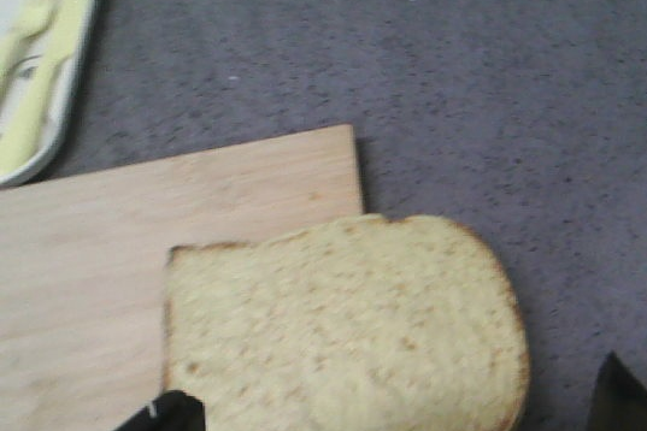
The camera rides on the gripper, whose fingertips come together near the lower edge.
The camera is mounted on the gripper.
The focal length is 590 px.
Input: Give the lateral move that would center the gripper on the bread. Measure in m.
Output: The TCP must translate sideways to align with the bread, by 0.015 meters to the left.
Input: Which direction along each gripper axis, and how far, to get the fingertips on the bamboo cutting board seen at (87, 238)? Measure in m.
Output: The hand-frame displacement from the fingertips to the bamboo cutting board seen at (87, 238) is 0.150 meters to the left, 0.020 meters down and 0.182 meters forward.
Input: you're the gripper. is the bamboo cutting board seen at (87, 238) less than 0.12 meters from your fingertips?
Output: Nope.
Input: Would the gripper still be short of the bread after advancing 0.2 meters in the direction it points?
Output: Nope.
